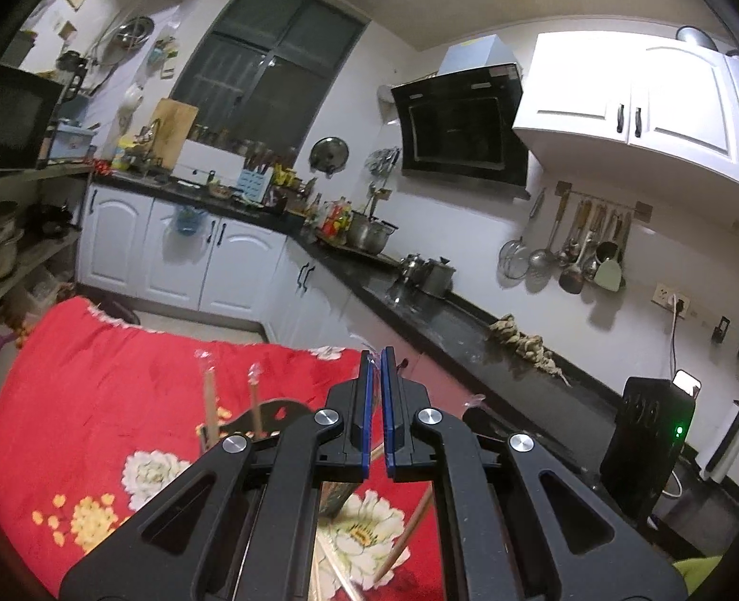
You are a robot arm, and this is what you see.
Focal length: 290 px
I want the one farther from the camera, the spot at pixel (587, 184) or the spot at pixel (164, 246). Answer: the spot at pixel (164, 246)
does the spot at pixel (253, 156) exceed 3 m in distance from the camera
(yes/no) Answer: no
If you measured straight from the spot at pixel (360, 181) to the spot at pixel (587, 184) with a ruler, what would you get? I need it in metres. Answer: 1.69 m
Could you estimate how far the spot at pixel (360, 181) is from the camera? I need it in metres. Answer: 2.18 m
